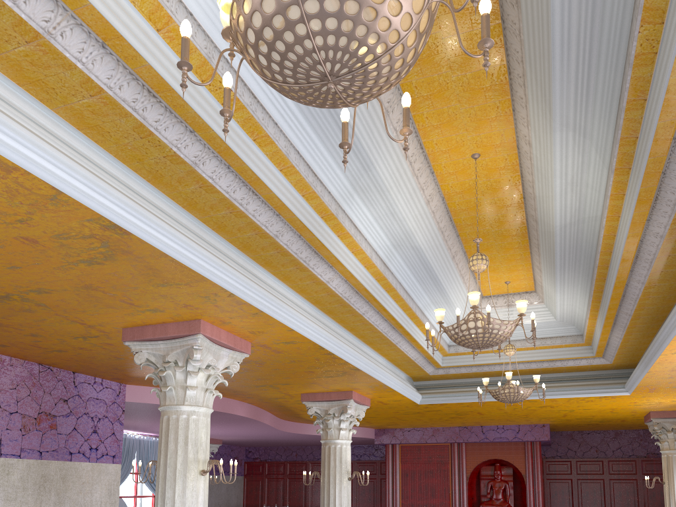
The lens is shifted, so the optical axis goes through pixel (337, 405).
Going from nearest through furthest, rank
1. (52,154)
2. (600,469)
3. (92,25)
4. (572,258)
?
(92,25) < (52,154) < (572,258) < (600,469)

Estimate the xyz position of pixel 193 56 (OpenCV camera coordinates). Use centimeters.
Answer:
(-89, -214, 346)

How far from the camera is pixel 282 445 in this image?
66.3 ft

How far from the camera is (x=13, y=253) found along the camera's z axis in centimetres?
431

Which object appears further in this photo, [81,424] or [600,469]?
[600,469]

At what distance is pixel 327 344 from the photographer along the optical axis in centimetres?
715

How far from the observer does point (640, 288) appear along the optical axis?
658 centimetres

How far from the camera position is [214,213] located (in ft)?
15.8

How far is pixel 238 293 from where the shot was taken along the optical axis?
17.1 feet

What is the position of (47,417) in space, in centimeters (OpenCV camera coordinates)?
(-430, 18, 836)

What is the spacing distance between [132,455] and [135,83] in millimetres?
13303

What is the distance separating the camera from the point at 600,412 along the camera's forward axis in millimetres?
13131

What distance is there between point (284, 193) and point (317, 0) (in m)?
3.21

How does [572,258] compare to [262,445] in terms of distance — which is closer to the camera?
[572,258]

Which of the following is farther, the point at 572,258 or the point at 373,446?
the point at 373,446

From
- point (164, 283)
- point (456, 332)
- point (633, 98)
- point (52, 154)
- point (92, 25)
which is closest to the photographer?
point (92, 25)

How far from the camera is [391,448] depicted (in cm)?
1732

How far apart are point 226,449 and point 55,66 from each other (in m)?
17.6

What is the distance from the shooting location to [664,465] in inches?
508

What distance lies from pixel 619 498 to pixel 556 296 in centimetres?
1020

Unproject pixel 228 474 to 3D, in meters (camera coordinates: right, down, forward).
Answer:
(-3.91, 2.49, 20.24)

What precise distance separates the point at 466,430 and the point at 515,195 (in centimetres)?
1019

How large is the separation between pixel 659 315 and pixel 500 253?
2311mm
